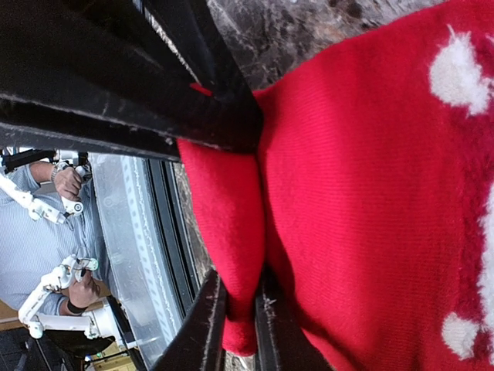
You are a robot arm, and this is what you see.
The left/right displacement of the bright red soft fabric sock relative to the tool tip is 2.3 cm right.
